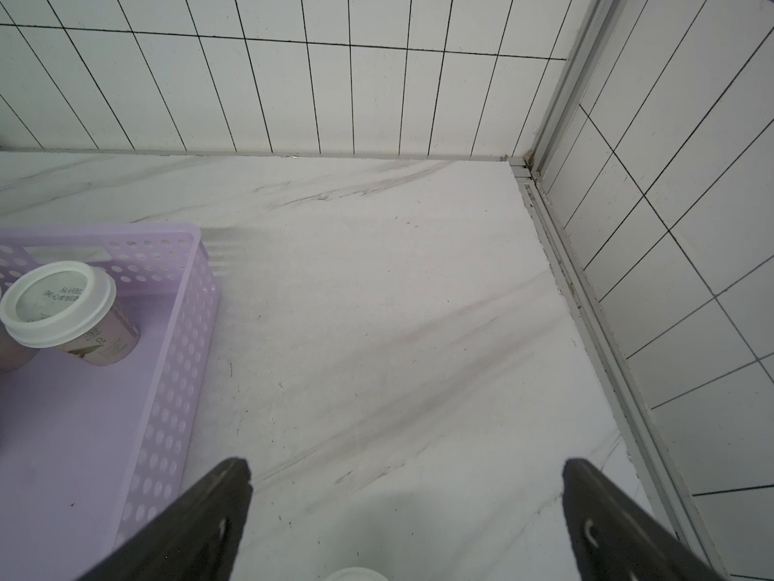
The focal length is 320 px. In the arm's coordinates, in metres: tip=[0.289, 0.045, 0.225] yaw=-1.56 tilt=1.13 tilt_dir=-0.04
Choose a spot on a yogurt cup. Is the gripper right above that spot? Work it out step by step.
Yogurt cup: pixel (62, 309)
Going straight down, the gripper lands at: (382, 530)
Gap right in the picture: about -0.273 m
Gap up in the picture: about 0.131 m
Picture right, in the arm's axes = (cos(yaw), sin(yaw)) = (cos(-1.56), sin(-1.56)) = (0.011, -1.000)
Picture up, in the arm's axes = (-sin(yaw), cos(yaw)) = (1.000, 0.011)
Move = gap right * picture right + gap up * picture up = -0.273 * (0.011, -1.000) + 0.131 * (1.000, 0.011) = (0.128, 0.274) m
Target = tip + move = (0.289, 0.045) + (0.128, 0.274) = (0.417, 0.319) m
Length of the move = sqrt(0.128^2 + 0.274^2) = 0.302 m
Lined up (within 0.02 m)? 0.302 >= 0.02, so no
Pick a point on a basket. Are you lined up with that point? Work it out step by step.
Basket: pixel (91, 428)
Going straight down, the gripper lands at: (382, 530)
Gap right in the picture: about -0.255 m
Gap up in the picture: about 0.064 m
Picture right, in the arm's axes = (cos(yaw), sin(yaw)) = (cos(-1.56), sin(-1.56)) = (0.011, -1.000)
Picture up, in the arm's axes = (-sin(yaw), cos(yaw)) = (1.000, 0.011)
Move = gap right * picture right + gap up * picture up = -0.255 * (0.011, -1.000) + 0.064 * (1.000, 0.011) = (0.061, 0.256) m
Target = tip + move = (0.289, 0.045) + (0.061, 0.256) = (0.350, 0.301) m
Length of the move = sqrt(0.061^2 + 0.256^2) = 0.263 m
Lined up (within 0.02 m)? 0.263 >= 0.02, so no
